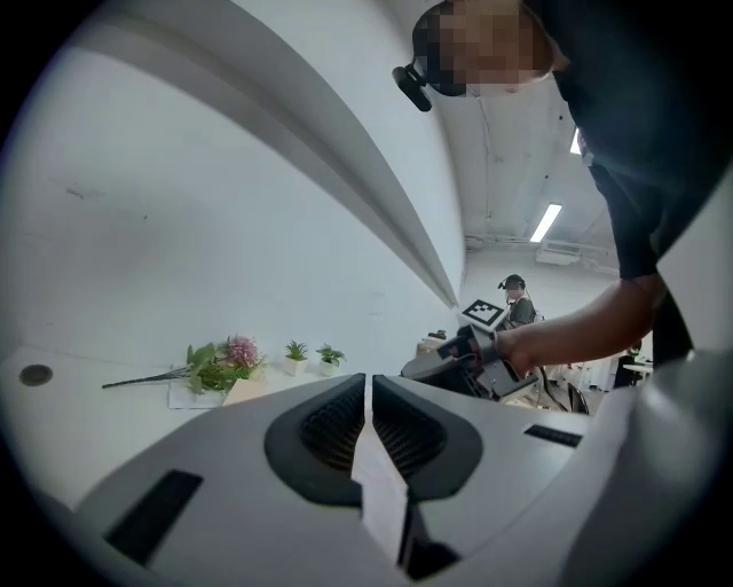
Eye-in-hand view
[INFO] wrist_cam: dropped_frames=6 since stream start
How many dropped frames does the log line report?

6 frames

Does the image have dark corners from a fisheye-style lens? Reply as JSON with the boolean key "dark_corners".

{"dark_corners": true}

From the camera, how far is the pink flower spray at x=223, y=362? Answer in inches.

10.6 inches

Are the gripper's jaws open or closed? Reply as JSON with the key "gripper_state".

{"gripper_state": "closed"}

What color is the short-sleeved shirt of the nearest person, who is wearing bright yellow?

The nearest person's shirt is dark, not bright yellow.

